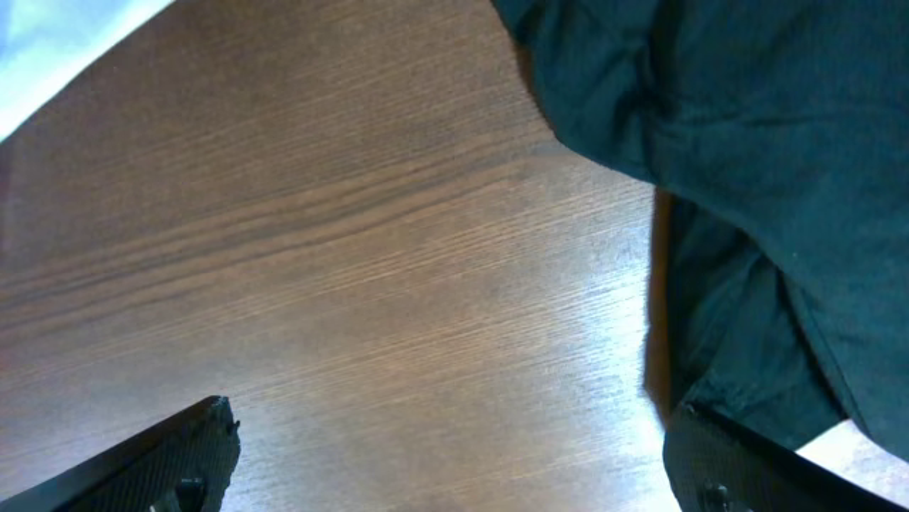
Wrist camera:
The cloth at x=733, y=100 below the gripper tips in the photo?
No.
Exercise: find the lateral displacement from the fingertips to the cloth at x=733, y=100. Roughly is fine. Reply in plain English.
The lateral move that lines the hand up with the cloth at x=733, y=100 is 13 centimeters to the right.
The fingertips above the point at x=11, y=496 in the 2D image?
Yes.
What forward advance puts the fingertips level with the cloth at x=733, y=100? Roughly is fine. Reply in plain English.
Ignoring sideways offset, the cloth at x=733, y=100 is ahead of the fingertips along the gripper's axis by 14 centimeters.
